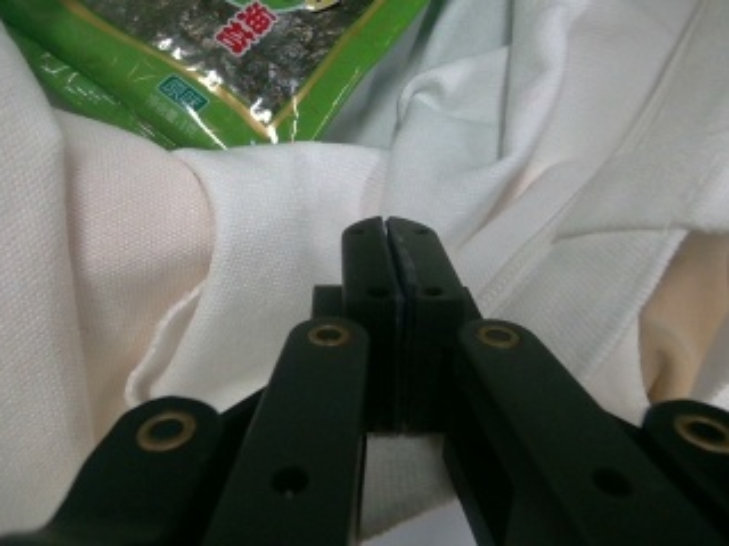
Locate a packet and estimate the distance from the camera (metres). (233,58), 0.140 metres
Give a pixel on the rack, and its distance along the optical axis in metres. The camera can't see the rack from here.
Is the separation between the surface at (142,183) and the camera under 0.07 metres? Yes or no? No.
